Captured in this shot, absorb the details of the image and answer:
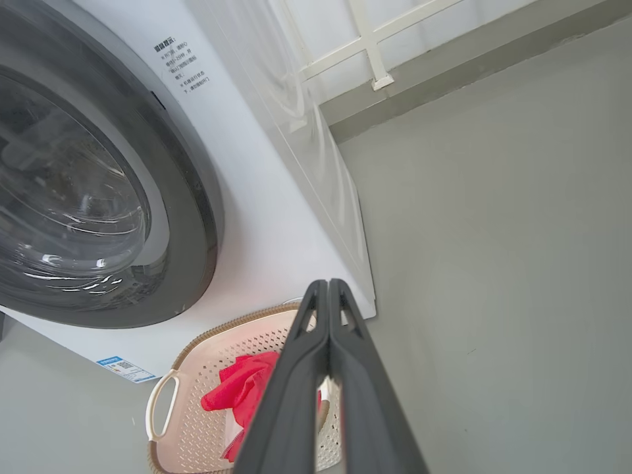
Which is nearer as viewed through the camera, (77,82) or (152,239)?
(77,82)

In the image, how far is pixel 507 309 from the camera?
1.597 ft

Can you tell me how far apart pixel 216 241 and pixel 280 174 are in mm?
118

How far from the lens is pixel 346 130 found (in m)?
1.114

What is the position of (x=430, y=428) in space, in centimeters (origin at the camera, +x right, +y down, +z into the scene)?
(15.2, 25.6, 42.7)

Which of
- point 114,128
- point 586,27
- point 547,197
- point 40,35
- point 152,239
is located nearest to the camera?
point 40,35

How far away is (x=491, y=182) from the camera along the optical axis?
0.683m

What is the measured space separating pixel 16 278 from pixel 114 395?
0.465 meters

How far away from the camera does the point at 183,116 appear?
0.335 meters

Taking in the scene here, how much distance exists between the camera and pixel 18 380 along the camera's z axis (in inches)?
42.25

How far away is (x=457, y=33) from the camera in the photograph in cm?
113.5

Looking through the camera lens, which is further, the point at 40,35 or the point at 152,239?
the point at 152,239

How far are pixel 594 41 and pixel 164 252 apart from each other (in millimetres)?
1192

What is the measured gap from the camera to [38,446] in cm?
80.1

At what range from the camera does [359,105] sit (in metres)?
1.103

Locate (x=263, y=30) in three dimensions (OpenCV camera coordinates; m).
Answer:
(-0.083, -0.325, 0.500)

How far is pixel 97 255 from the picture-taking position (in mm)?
480

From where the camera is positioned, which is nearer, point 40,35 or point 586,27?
point 40,35

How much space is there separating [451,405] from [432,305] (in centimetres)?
16.5

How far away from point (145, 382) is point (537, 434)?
2.580ft

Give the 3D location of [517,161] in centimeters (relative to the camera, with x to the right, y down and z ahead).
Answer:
(43.5, -16.3, 69.0)

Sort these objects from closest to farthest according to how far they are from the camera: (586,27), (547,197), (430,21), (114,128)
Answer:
1. (114,128)
2. (547,197)
3. (586,27)
4. (430,21)

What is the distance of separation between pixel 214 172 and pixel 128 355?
50.0cm
